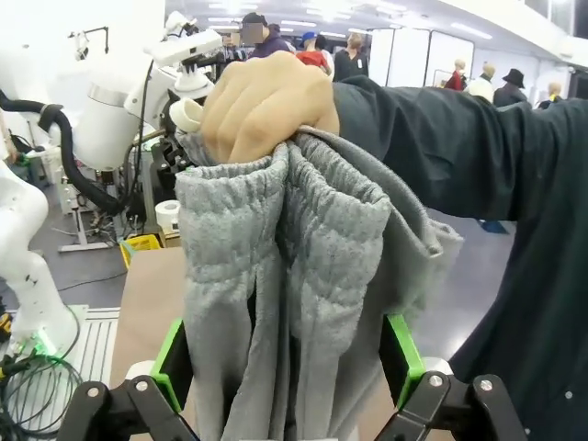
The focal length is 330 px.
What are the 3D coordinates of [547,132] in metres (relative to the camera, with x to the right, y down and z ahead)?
(0.300, -0.115, 0.301)

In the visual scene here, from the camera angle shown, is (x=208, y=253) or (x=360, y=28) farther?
(x=360, y=28)

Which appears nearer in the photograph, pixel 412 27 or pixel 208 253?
pixel 208 253

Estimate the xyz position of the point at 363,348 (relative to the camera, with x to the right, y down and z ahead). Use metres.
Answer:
(0.027, 0.047, 0.124)

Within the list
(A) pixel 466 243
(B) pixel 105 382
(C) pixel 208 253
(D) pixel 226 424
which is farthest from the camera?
(A) pixel 466 243

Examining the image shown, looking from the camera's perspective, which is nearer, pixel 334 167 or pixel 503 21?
pixel 334 167

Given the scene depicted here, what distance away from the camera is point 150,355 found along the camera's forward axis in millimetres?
550

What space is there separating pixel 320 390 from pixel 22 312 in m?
0.83

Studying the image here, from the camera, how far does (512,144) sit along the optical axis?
30.3 centimetres

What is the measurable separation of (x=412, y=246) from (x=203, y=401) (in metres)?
0.10

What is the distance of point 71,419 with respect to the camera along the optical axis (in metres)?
0.07

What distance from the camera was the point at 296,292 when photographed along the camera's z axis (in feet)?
0.36

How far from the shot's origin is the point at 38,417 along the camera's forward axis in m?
0.49

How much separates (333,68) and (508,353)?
4.15 meters

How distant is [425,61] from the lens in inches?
162.78

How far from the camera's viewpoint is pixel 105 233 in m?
2.31

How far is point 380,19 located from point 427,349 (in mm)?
5331

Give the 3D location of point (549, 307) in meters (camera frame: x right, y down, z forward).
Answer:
(0.339, 0.102, 0.339)

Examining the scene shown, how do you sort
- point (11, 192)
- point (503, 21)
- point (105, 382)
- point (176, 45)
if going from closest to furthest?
1. point (176, 45)
2. point (11, 192)
3. point (105, 382)
4. point (503, 21)

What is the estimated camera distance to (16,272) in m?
0.52

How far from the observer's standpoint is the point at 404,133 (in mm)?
287

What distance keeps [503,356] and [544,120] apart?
338 millimetres

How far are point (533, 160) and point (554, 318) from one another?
8.21 inches
